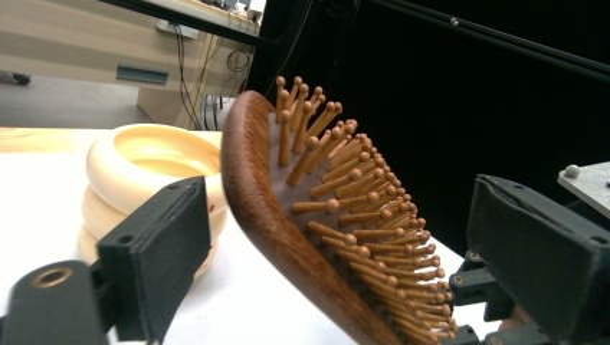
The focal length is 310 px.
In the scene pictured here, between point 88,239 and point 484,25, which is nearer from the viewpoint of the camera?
point 88,239

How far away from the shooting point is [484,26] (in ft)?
3.24

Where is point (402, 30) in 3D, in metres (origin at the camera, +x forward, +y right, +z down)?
(1.212, 0.375, -0.553)

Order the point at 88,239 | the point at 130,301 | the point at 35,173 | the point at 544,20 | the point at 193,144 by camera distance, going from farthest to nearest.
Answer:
the point at 544,20 → the point at 35,173 → the point at 193,144 → the point at 88,239 → the point at 130,301

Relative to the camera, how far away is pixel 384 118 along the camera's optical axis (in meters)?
1.32

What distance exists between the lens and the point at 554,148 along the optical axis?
93.4cm

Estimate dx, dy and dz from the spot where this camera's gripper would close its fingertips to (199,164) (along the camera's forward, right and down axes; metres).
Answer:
(0.136, -0.095, -0.014)

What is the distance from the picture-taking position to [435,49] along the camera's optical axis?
1129mm

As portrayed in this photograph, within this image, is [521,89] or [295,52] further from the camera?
[295,52]

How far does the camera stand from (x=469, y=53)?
1046mm

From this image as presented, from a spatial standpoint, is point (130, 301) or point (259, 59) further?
point (259, 59)

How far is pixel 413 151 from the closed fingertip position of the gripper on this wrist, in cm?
121.4

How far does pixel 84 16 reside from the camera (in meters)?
1.10

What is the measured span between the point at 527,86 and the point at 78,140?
44.74 inches

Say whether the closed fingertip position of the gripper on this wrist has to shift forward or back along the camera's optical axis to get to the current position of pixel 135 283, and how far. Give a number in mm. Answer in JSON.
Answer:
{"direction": "back", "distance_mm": 55}

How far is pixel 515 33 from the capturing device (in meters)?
0.95

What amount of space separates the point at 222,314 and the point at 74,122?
1696 mm

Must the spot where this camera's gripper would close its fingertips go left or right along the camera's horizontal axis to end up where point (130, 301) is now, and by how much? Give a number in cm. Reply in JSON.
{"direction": "left", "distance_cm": 4.4}

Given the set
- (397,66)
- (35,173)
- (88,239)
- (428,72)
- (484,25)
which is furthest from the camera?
(397,66)

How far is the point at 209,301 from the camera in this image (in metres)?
0.24

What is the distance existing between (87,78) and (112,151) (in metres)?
1.33

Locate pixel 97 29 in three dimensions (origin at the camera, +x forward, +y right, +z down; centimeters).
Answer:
(115.0, -77.5, -53.2)

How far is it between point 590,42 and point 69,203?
46.96 inches

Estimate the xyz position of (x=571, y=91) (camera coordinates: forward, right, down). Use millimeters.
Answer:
(881, 756, -231)

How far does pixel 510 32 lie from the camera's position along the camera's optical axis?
3.136 feet

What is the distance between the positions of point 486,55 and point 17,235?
119.9cm

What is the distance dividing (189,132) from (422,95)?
1117 mm
